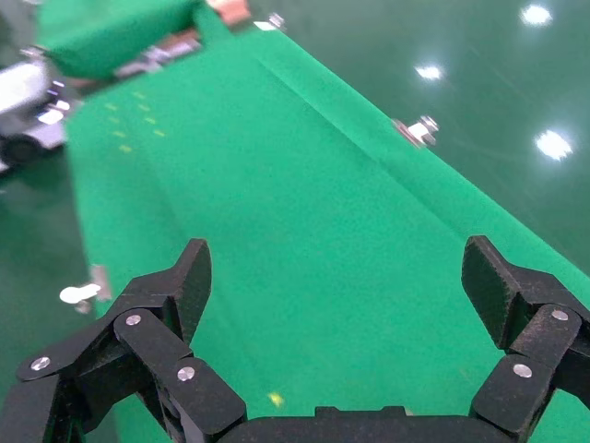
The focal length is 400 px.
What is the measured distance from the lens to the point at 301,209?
0.630 metres

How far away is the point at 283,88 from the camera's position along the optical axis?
0.844m

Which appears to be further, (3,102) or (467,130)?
(3,102)

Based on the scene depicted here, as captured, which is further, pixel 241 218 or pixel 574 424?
pixel 241 218

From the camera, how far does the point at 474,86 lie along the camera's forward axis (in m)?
0.686

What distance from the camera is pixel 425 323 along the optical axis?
18.42 inches

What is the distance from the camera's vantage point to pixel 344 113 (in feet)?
2.419

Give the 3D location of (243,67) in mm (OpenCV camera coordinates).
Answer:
(-116, -352, 930)

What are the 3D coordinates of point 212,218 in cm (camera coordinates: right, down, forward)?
(-13.5, -0.5, 67.1)

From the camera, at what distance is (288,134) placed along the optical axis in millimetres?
752

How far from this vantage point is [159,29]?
55.08 inches

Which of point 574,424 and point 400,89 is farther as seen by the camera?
point 400,89

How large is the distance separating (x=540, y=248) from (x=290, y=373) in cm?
33.9

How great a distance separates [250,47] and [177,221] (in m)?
0.523

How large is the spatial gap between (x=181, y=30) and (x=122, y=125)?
29.67 inches

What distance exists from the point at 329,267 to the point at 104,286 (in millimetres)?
355

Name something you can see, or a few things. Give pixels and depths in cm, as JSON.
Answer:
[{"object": "cloth", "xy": [305, 212], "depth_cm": 62.4}]

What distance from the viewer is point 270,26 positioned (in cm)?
101.2
